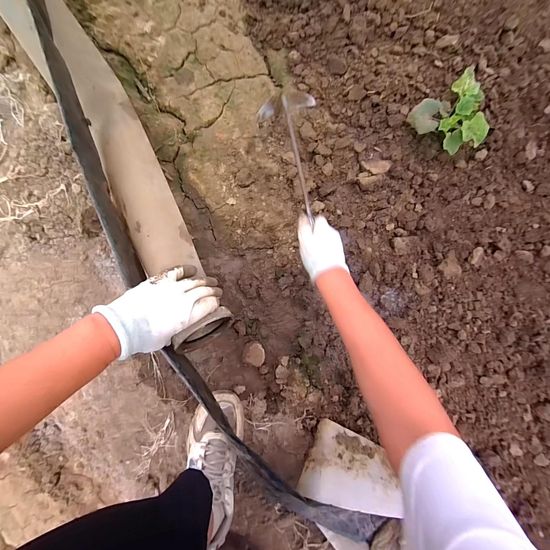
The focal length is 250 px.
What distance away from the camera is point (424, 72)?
0.52m

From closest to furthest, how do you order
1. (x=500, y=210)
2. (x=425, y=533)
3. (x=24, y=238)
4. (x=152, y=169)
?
(x=425, y=533)
(x=152, y=169)
(x=24, y=238)
(x=500, y=210)

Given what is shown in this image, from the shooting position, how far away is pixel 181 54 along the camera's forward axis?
0.53 m

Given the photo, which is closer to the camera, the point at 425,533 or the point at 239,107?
the point at 425,533

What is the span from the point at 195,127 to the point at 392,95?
1.368 feet

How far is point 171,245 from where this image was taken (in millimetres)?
382

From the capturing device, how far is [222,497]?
0.40 metres

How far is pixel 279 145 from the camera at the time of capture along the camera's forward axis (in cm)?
55.1

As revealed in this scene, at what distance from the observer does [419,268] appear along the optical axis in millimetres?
541

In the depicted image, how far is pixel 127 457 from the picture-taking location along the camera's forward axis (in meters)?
0.52

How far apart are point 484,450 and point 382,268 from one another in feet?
1.57

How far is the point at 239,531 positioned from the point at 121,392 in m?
0.38

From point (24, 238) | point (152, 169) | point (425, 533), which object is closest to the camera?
point (425, 533)

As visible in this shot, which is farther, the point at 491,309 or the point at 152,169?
the point at 491,309

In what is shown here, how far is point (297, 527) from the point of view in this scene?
1.747 feet

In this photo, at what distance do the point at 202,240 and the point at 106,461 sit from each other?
50.6cm

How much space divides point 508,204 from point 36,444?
44.59 inches

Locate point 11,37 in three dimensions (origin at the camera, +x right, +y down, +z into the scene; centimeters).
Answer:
(-54.0, -48.6, 51.7)

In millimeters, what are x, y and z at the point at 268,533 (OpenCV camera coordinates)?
(-13, 537, 524)

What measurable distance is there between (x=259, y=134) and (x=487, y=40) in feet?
1.60

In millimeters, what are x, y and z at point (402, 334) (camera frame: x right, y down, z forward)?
(281, 131, 556)

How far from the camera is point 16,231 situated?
0.47 meters

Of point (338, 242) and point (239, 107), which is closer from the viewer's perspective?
point (338, 242)
